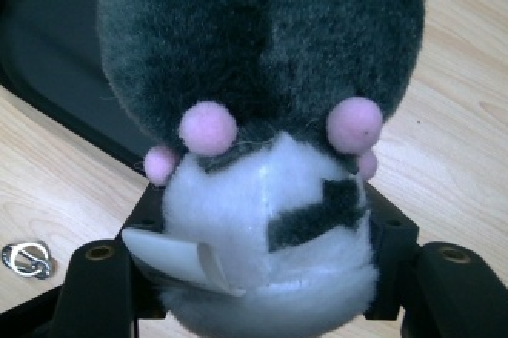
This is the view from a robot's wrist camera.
- If the metal clasp started tipping sideways toward the soft plush toy, which side of the metal clasp, left or right as the camera sees it, would need a brace?
- Right
- Pulling the metal clasp toward the side edge of the photo it's farthest from: left or right?
- Right
- Would the soft plush toy need a longer hook than the metal clasp to pull it in to the camera?
- No
